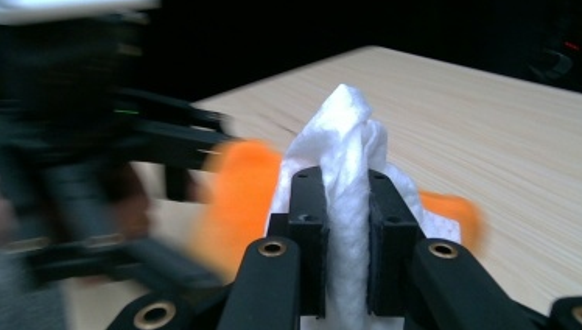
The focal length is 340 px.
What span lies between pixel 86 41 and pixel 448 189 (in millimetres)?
290

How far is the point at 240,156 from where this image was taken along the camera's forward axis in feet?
0.52

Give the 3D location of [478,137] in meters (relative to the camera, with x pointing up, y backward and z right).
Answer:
(0.030, -0.370, 0.210)

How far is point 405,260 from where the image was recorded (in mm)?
73

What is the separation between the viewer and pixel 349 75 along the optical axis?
572 millimetres

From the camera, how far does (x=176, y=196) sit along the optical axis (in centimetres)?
19.9

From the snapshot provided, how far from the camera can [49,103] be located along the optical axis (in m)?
0.14

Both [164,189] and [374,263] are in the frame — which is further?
[164,189]

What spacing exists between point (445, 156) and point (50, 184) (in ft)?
1.09

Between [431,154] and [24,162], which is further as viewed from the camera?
[431,154]

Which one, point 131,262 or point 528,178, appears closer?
point 131,262

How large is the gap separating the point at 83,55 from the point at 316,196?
0.12m

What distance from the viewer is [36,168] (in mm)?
140

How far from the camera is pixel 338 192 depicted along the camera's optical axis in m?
0.09

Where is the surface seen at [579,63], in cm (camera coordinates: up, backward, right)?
(48.5, -155.3, 137.4)

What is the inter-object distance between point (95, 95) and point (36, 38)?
0.03 metres

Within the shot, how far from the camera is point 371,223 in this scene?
8.3cm

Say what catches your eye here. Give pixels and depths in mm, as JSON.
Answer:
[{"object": "white wipe", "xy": [344, 150], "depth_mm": 95}]
